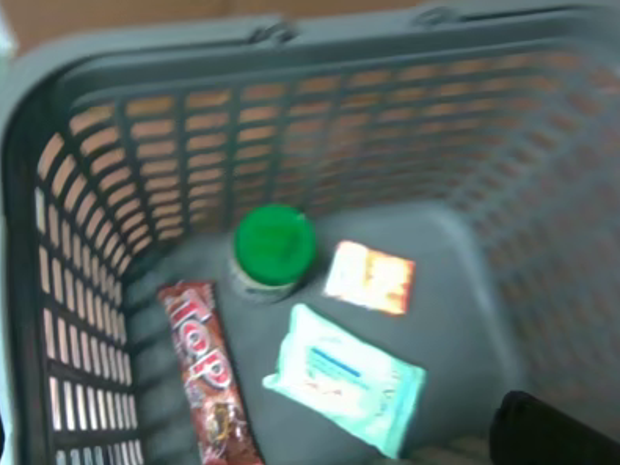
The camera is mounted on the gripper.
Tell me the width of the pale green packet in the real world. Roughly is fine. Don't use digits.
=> seventy-three millimetres
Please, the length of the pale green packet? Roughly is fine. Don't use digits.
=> one hundred twenty-seven millimetres
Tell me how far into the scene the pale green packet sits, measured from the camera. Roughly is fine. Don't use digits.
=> four hundred forty-five millimetres
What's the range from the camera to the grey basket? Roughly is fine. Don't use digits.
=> four hundred twenty-six millimetres
